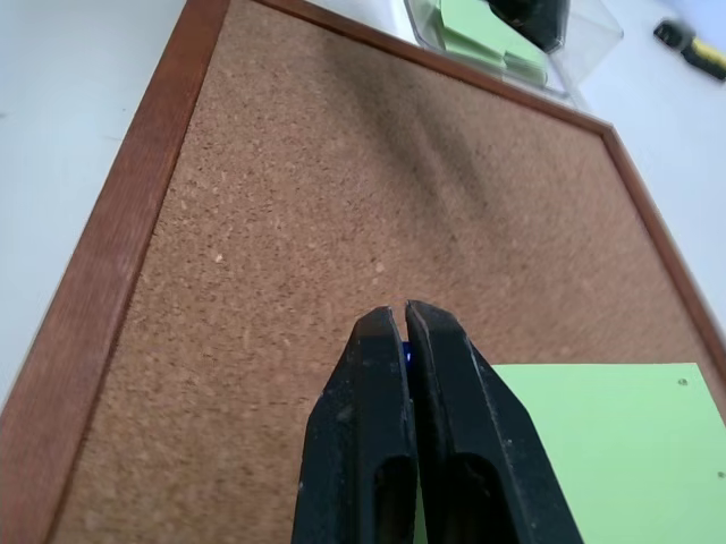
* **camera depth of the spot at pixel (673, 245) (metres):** 0.263
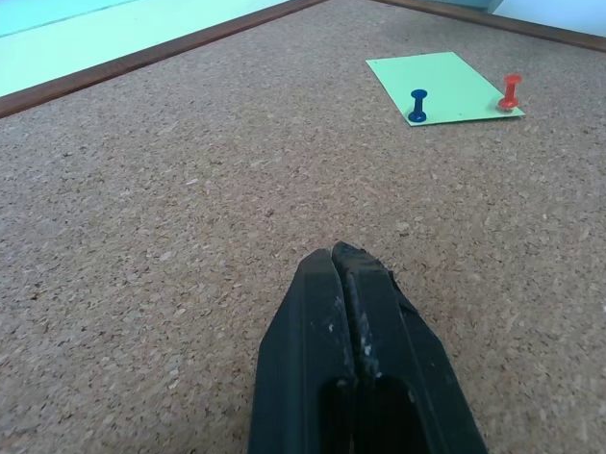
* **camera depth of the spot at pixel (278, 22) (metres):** 0.262
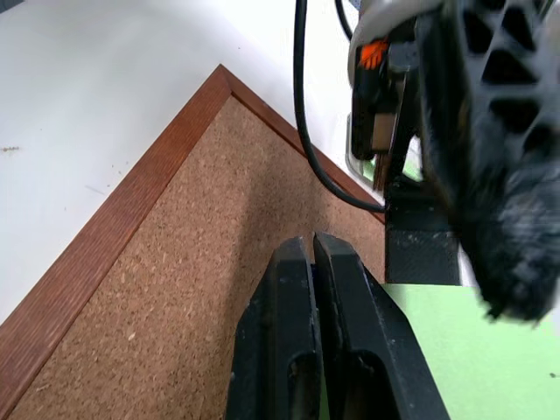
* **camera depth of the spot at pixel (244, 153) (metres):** 0.216
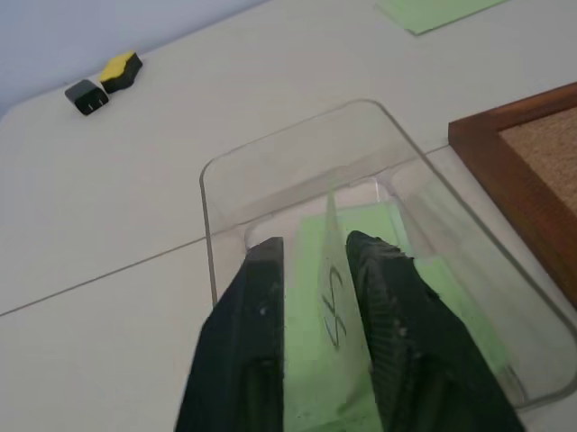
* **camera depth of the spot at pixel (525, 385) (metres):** 0.129
